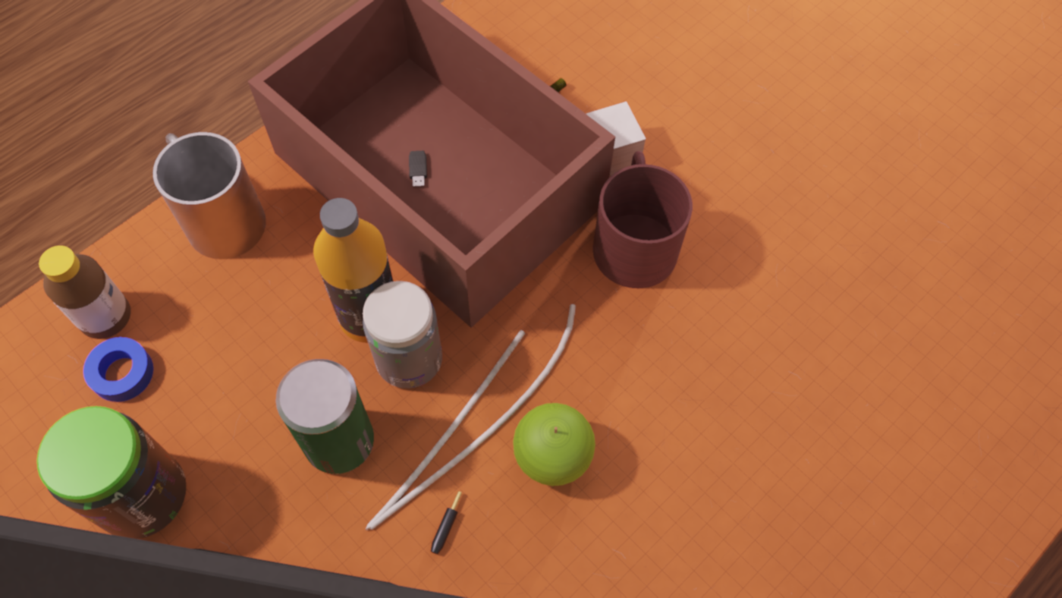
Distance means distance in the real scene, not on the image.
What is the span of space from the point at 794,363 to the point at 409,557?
41.1cm

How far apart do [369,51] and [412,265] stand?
0.252 m

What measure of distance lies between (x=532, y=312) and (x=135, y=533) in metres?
0.413

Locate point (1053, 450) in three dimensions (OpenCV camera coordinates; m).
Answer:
(0.491, 0.142, 0.913)

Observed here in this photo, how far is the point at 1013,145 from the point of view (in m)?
1.070

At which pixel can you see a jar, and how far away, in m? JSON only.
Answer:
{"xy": [111, 472], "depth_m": 0.758}

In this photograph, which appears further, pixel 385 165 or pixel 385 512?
pixel 385 165

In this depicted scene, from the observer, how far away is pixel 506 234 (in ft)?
2.859

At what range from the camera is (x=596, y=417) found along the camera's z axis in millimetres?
921

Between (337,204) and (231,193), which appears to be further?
(231,193)

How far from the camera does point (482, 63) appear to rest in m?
0.989

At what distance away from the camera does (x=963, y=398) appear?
93.5 centimetres

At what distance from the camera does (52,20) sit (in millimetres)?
2161

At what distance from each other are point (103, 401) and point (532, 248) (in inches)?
17.05

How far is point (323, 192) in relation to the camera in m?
1.015

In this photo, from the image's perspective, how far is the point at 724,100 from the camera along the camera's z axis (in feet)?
3.581

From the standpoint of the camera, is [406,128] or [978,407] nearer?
[978,407]

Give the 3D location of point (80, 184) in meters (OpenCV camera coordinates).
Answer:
(-0.913, -0.231, 1.969)
